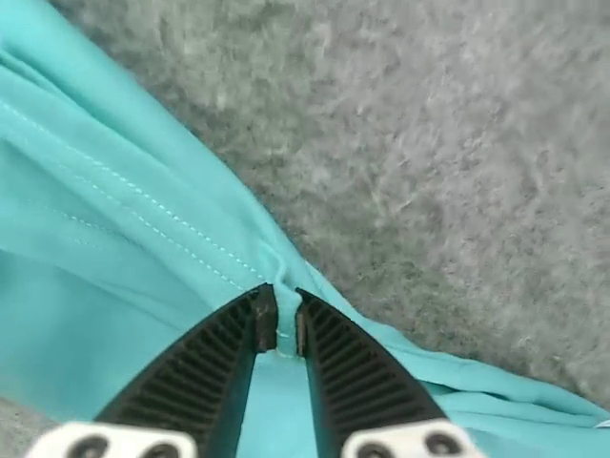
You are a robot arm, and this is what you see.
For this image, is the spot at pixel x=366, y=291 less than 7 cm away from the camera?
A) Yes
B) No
B
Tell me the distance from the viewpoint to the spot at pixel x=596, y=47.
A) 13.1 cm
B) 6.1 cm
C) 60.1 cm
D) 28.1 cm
A
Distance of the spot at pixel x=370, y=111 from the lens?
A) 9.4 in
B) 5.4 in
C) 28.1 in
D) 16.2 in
B
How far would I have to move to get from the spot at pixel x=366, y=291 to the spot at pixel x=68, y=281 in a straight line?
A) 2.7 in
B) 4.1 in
B
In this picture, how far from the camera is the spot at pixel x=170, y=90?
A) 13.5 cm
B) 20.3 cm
A
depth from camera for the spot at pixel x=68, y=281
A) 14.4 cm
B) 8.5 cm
A
